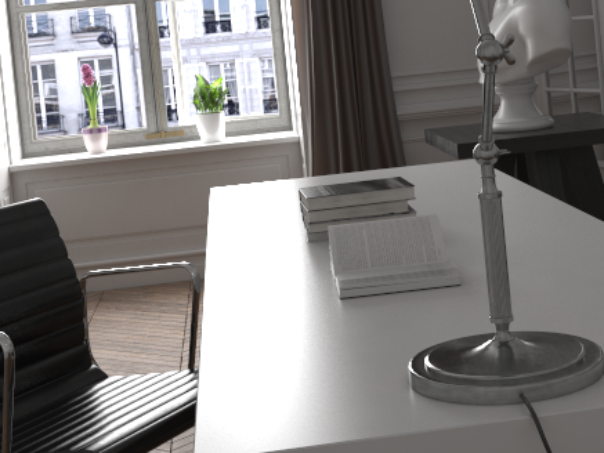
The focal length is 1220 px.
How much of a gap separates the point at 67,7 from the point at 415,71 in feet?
6.33

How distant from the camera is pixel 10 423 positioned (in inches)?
89.4

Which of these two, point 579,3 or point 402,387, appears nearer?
point 402,387

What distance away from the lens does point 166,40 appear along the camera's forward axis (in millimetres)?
9442

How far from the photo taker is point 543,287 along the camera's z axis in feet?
7.19

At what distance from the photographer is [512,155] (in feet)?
16.4

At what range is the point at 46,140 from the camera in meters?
6.63

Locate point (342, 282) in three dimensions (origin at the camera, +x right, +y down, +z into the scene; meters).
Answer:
(0.08, 0.10, 2.30)

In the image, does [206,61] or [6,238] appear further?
[206,61]

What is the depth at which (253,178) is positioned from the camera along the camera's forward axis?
6428 millimetres

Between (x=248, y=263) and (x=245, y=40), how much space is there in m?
6.91

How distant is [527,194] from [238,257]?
894mm

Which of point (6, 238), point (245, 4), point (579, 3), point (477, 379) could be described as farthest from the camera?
point (245, 4)

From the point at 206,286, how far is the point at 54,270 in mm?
438

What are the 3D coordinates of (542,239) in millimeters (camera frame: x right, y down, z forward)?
(516, 28, 2630)

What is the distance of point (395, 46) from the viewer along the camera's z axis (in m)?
6.02

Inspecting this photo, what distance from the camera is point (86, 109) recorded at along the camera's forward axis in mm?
9440

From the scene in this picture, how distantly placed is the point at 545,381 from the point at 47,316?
4.73 feet

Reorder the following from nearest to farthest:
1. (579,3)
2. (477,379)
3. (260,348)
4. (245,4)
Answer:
(477,379), (260,348), (579,3), (245,4)

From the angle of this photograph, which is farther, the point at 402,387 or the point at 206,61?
the point at 206,61

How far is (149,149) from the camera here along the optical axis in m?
6.40

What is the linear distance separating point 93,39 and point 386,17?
12.9 ft

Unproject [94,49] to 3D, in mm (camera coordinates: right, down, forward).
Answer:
(-1591, -1361, 9378)
